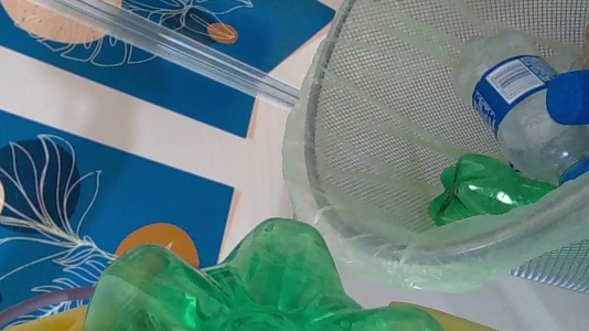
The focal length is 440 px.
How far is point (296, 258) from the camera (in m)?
0.082
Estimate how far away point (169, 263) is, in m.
0.075
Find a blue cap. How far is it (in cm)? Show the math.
Position in the image: (571, 92)
Edge pixels: (573, 72), (573, 124)
Span in the image = 124 - 72 = 52 px
True span ≈ 2.8 cm
Distance from the camera = focal length · true span / span in the image = 440 · 2.8 / 52 = 23.7 cm
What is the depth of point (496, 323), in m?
0.438
